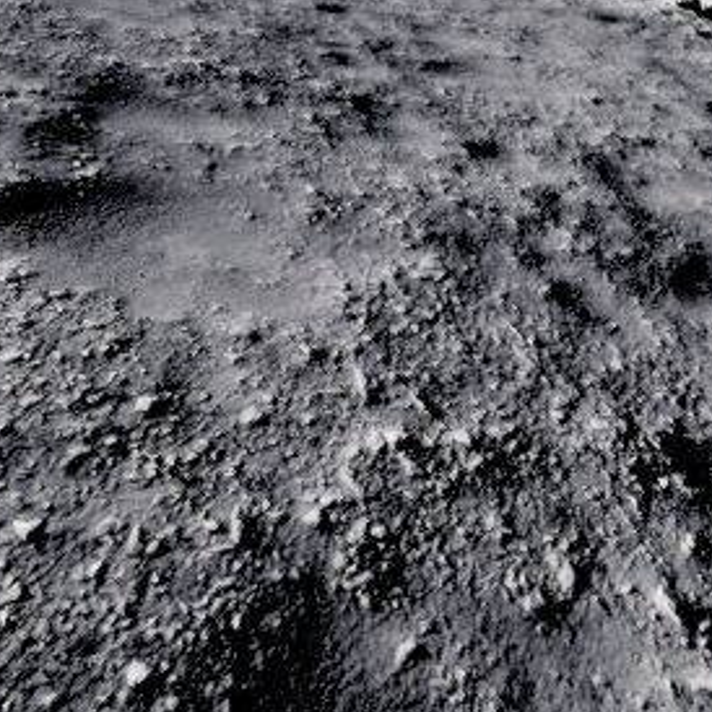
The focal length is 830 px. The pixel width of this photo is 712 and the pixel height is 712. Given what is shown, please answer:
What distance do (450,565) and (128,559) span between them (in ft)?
3.21

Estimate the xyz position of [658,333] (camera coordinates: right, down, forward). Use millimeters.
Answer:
(1681, -147, 4632)

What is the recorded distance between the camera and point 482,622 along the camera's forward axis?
262cm

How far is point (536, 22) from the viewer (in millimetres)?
12008

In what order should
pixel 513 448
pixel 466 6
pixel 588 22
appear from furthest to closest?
pixel 588 22, pixel 466 6, pixel 513 448

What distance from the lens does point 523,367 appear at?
388 centimetres

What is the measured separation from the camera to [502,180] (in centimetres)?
603

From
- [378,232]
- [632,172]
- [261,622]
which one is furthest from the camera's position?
[632,172]

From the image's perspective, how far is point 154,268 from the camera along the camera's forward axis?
358 centimetres

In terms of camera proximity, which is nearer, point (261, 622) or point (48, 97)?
point (261, 622)

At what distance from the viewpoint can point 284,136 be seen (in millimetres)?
5375

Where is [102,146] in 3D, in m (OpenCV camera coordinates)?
(-1.37, -1.14, 4.39)

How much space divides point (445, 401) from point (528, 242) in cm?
204

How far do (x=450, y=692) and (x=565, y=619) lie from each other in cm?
51

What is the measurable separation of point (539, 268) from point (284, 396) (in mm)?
2269

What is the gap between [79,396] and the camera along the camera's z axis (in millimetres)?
2829

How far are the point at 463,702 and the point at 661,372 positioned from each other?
2394 millimetres

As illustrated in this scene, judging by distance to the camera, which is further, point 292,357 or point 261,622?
point 292,357

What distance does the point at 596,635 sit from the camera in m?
2.71

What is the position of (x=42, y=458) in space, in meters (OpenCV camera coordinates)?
(-0.92, 0.28, 2.58)

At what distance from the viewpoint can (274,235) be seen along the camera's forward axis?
13.7ft

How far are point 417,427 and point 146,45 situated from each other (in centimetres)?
428

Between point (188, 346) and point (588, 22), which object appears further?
point (588, 22)
